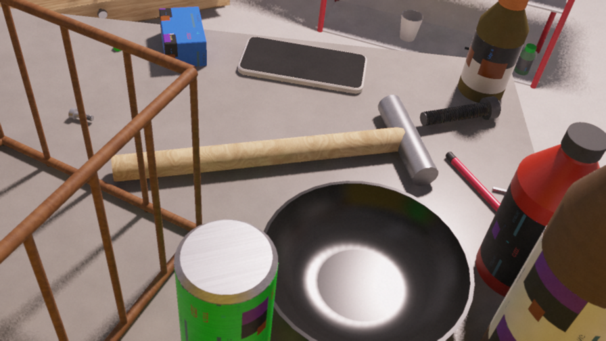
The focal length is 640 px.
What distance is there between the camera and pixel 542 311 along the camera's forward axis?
1.309 feet

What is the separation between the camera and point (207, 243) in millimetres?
408

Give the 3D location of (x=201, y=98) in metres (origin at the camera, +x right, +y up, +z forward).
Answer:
(-0.110, 0.079, 0.694)

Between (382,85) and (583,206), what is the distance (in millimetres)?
406

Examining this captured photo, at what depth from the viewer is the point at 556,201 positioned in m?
0.47

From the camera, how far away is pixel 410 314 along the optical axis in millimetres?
522

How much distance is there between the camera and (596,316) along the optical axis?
373 millimetres

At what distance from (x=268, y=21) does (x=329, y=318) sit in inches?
61.69

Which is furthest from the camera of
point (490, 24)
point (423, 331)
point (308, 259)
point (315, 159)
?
point (490, 24)

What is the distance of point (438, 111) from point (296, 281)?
265 millimetres

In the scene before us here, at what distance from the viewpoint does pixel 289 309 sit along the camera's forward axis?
498 millimetres

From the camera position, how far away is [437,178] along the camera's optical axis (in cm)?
64.1

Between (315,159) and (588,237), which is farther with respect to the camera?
(315,159)

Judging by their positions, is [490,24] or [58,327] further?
[490,24]

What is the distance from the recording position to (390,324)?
0.51 meters

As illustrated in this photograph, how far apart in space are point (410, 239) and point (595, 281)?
22.0 cm

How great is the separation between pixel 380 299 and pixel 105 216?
0.24 meters

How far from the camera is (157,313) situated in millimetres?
506

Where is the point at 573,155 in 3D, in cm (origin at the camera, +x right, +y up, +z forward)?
(19.3, 1.0, 45.3)

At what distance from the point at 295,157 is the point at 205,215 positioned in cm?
10.7

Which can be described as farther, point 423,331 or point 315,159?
point 315,159

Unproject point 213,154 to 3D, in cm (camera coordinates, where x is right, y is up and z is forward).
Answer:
(-8.5, 1.5, 60.2)

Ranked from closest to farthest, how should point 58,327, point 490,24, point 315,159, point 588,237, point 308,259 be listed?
point 588,237 → point 58,327 → point 308,259 → point 315,159 → point 490,24
